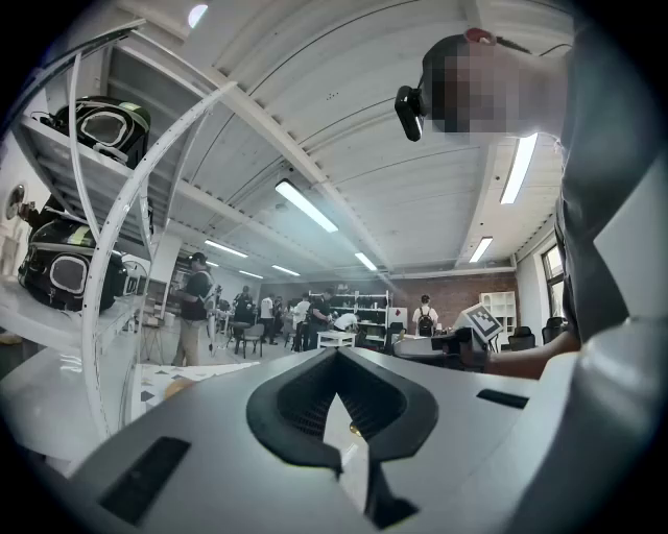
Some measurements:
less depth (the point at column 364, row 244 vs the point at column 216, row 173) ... the point at column 216, row 173
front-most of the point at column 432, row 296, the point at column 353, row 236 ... the point at column 353, row 236
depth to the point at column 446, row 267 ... 4.17 m
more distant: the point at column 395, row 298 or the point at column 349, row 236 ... the point at column 395, row 298
